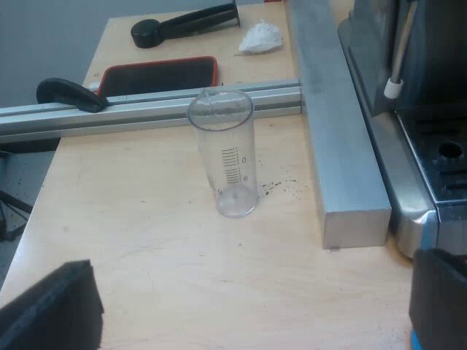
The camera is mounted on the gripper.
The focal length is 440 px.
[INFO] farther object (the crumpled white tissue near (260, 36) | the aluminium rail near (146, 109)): the crumpled white tissue
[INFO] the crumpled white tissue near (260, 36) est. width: 52 millimeters
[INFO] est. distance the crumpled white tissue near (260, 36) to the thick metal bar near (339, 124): 229 millimeters
